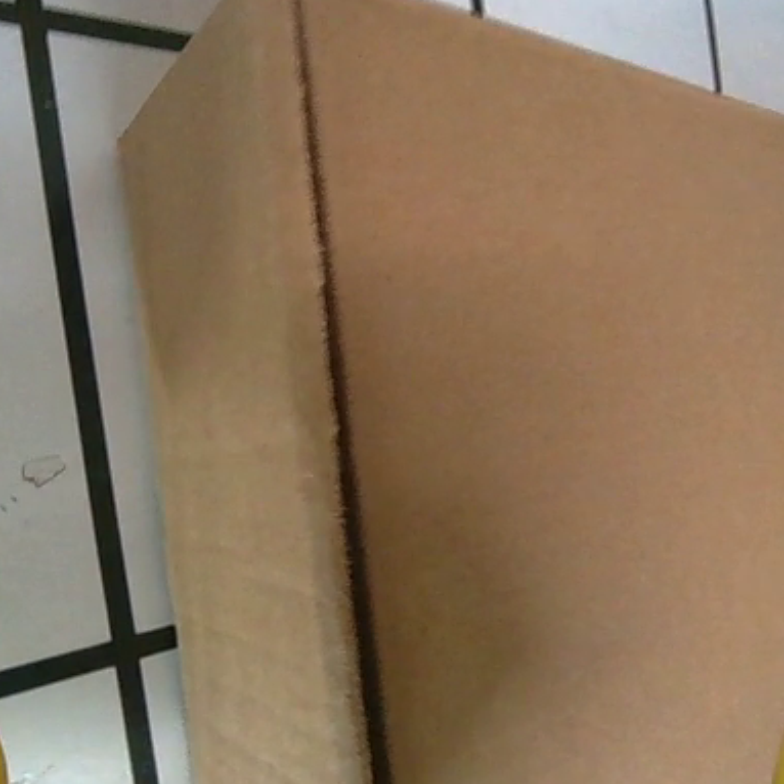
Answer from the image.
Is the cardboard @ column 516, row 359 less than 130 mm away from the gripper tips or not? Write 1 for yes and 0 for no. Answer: 1
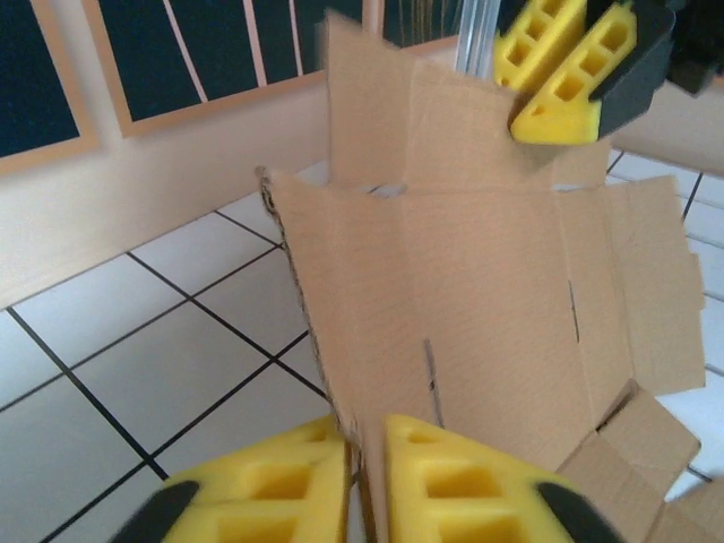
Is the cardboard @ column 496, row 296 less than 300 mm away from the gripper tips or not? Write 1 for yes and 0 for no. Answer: 1
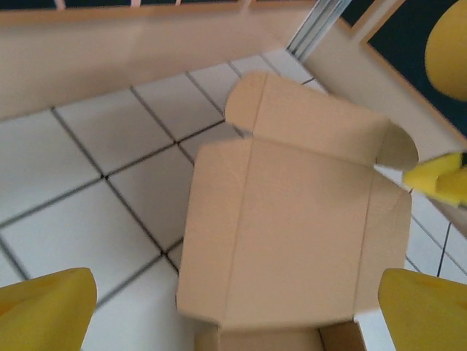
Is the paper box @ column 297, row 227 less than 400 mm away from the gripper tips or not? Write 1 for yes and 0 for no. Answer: 1
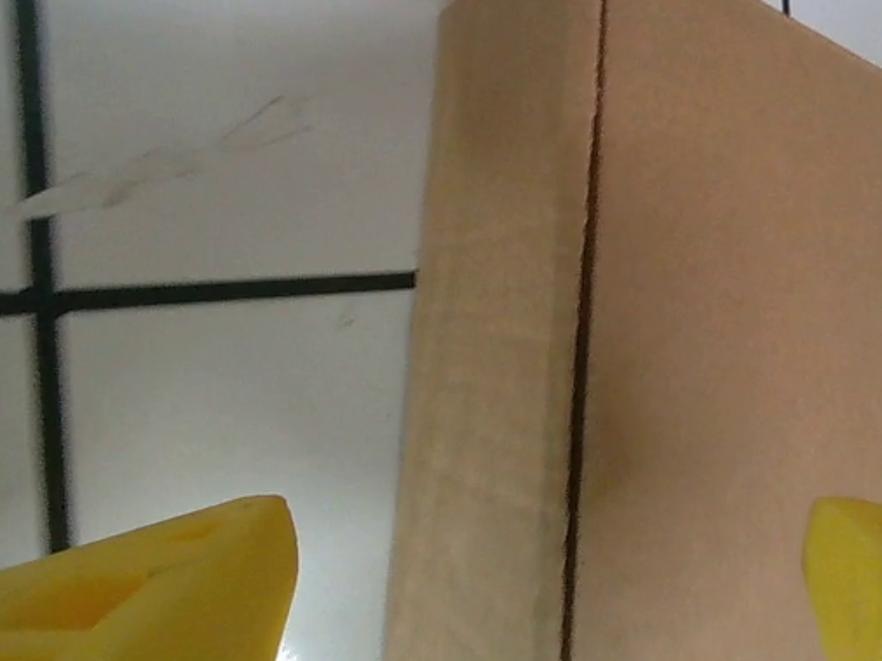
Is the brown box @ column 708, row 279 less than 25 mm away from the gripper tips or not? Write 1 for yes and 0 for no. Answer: 0
